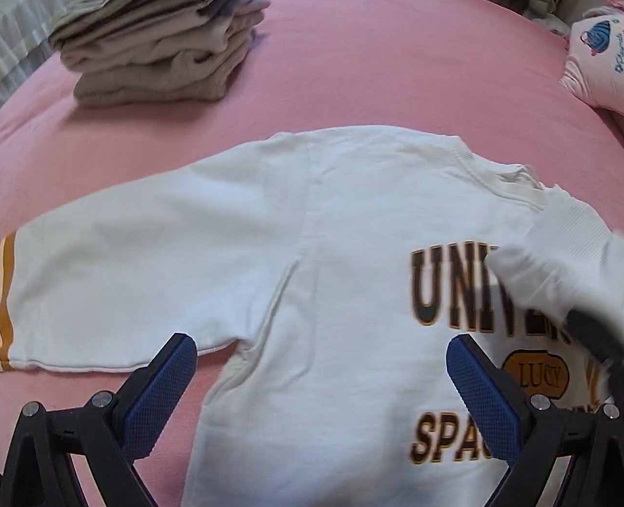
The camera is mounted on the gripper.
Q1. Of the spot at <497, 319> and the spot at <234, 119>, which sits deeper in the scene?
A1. spot at <234, 119>

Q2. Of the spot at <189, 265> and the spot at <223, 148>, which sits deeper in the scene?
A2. spot at <223, 148>

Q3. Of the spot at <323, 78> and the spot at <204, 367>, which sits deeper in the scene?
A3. spot at <323, 78>

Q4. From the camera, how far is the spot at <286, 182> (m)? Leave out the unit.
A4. 0.231

